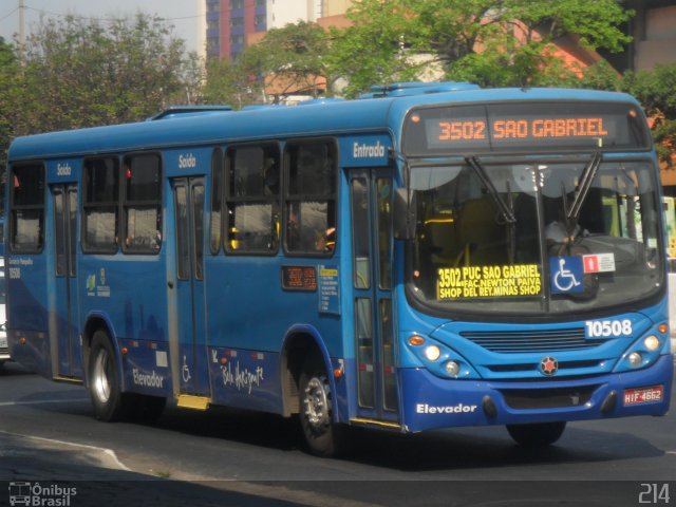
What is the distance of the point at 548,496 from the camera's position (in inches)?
371

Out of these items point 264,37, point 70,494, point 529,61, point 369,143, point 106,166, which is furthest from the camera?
point 264,37

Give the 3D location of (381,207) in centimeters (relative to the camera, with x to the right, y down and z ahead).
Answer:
(34, -35, 1113)

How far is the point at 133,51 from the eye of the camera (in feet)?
170

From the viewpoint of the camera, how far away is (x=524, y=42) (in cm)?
4884

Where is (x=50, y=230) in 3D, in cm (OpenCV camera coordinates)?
(-337, -27, 1686)

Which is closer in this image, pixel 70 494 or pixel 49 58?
pixel 70 494

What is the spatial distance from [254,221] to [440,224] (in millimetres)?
2633

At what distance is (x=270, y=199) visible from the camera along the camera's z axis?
496 inches

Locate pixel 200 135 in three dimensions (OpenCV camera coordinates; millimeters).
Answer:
(-1331, -1137, 13922)

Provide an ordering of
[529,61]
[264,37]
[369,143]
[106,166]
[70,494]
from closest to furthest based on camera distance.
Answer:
1. [70,494]
2. [369,143]
3. [106,166]
4. [529,61]
5. [264,37]

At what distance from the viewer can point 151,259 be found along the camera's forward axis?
14.7 meters

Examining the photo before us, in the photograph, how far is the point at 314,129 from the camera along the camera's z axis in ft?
39.6

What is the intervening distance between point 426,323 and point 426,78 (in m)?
39.4

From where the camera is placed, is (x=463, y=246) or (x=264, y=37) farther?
(x=264, y=37)

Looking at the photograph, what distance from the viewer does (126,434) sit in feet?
48.0

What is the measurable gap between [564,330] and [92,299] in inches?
268

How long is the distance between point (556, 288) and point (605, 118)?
154 cm

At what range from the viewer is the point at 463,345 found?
1065cm

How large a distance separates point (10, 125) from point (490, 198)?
42.5 meters

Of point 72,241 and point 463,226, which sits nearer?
point 463,226

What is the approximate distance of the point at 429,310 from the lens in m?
10.7

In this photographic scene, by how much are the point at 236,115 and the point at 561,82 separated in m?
32.2
